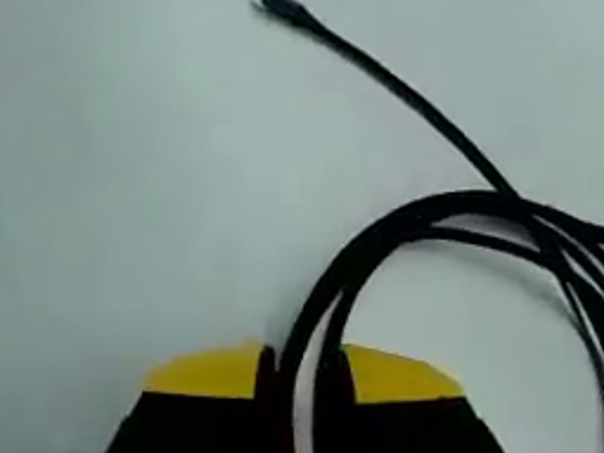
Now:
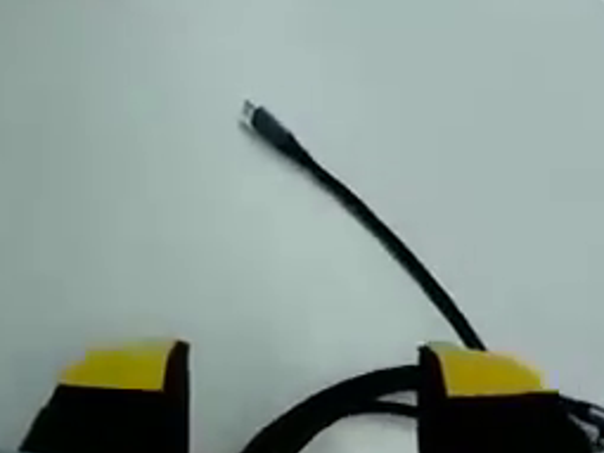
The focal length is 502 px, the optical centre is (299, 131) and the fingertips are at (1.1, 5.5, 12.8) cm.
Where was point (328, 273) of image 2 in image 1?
[356, 126]
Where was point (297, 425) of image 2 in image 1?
[356, 255]
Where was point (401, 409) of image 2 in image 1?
[457, 235]
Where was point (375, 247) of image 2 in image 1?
[394, 102]
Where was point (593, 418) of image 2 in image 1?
out of view
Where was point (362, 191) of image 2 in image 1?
[374, 56]
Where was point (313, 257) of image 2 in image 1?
[341, 112]
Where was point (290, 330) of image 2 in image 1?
[328, 187]
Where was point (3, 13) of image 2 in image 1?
out of view
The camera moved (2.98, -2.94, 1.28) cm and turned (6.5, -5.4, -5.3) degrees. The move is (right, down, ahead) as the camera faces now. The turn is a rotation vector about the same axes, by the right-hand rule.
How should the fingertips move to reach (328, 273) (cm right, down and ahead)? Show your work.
In image 1: (356, 126)
Lens distortion: small
With the camera's turn undone = (356, 126) rotated by (-6.5, 5.4, 5.3) degrees = (403, 191)
Parallax in y = 191 - 273 = -82 px
Pixels from centre = 191 - 131 = 60 px
Depth = (focal length · move down - pixels from centre · move ahead) / parallax = (502 · (-2.94) - 60 · 1.28) / (-82) = (-1475.88 - 76.8) / (-82) = -1552.68 / (-82) = 18.9 cm
Right of the camera ≈ 1.1 cm
Down from the camera ≈ 5.6 cm
Offset = (right, down, depth) - fingertips = (1.1, 5.6, 18.9) - (1.1, 5.5, 12.8) = (0.0, 0.1, 6.1) cm
Is that point where the fingertips would close? no
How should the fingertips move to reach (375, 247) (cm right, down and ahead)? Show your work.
In image 1: (394, 102)
Lens distortion: small
With the camera's turn undone = (394, 102) rotated by (-6.5, 5.4, 5.3) degrees = (444, 170)
Parallax in y = 170 - 247 = -77 px
Pixels from centre = 170 - 131 = 39 px
Depth = (focal length · move down - pixels from centre · move ahead) / parallax = (502 · (-2.94) - 39 · 1.28) / (-77) = (-1475.88 - 49.92) / (-77) = -1525.8 / (-77) = 19.8 cm
Right of the camera = (x - centre x) · depth / focal length = (375 - 299) · 19.8 / 502 = 3.0 cm
Down from the camera = (y - centre y) · depth / focal length = (247 - 131) · 19.8 / 502 = 4.6 cm
Offset = (right, down, depth) - fingertips = (3.0, 4.6, 19.8) - (1.1, 5.5, 12.8) = (1.9, -0.9, 7.0) cm
Is that point where the fingertips would close? no
